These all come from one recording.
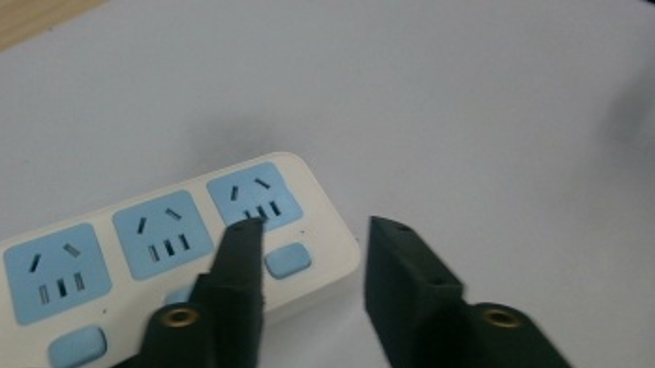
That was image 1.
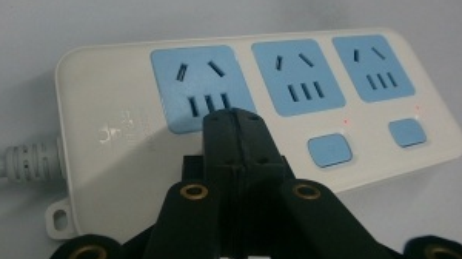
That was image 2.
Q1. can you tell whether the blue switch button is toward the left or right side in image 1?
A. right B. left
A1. B

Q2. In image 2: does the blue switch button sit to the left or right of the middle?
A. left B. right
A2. B

